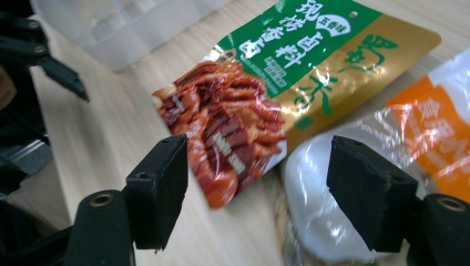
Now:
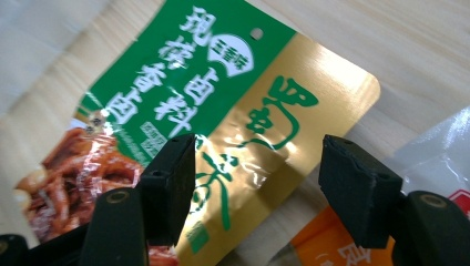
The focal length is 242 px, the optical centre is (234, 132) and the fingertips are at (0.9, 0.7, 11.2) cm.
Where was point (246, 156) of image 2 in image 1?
[344, 76]
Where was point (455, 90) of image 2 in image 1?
out of view
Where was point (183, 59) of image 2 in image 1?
[296, 27]
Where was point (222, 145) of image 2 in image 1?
[325, 71]
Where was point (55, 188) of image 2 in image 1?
[189, 93]
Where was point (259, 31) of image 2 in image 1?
[356, 13]
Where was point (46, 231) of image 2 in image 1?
[174, 121]
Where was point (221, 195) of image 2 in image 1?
[322, 99]
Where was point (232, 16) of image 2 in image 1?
[335, 4]
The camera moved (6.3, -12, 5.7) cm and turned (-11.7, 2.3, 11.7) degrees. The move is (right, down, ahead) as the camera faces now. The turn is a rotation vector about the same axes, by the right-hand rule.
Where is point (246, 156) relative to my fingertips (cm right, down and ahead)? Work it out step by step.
Match in image 1: (344, 76)
Lens distortion: small
Corrected for the turn = (344, 76) rotated by (11.7, -2.3, -11.7) degrees = (321, 0)
Parallax in y = 0 - 156 = -156 px
Pixels from centre = 0 - 132 = -132 px
Depth = (focal length · move down - pixels from centre · move ahead) / parallax = (242 · (-12) - (-132) · 5.7) / (-156) = (-2904 - (-752.4)) / (-156) = -2151.6 / (-156) = 13.8 cm
Right of the camera = (x - centre x) · depth / focal length = (246 - 234) · 13.8 / 242 = 0.7 cm
Down from the camera = (y - centre y) · depth / focal length = (156 - 132) · 13.8 / 242 = 1.4 cm
From the fingertips = (right, down, depth) - fingertips = (0.7, 1.4, 13.8) - (0.9, 0.7, 11.2) = (-0.2, 0.7, 2.6) cm
Is that point where the fingertips would close? no
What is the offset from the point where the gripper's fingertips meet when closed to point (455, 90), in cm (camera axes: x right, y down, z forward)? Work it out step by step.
Match in image 1: out of view, so can't triangulate
Depth ≈ 13.7 cm
Right of the camera = (x - centre x) · depth / focal length = (455 - 234) · 13.7 / 242 = 12.5 cm
Down from the camera = (y - centre y) · depth / focal length = (90 - 132) · 13.7 / 242 = -2.4 cm
From the fingertips = (right, down, depth) - fingertips = (12.5, -2.4, 13.7) - (0.9, 0.7, 11.2) = (11.6, -3.1, 2.5) cm
Is that point where the fingertips would close? no
